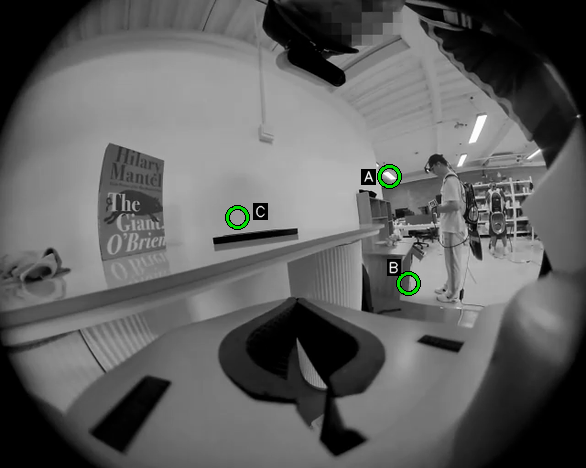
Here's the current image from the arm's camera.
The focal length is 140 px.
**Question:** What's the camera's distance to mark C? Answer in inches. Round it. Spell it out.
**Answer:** twenty-four inches

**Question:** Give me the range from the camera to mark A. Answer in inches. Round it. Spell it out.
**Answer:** one hundred fifty-nine inches

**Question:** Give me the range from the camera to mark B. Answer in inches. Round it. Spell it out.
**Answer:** fifty-one inches

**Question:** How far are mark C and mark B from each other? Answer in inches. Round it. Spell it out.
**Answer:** seventy-four inches

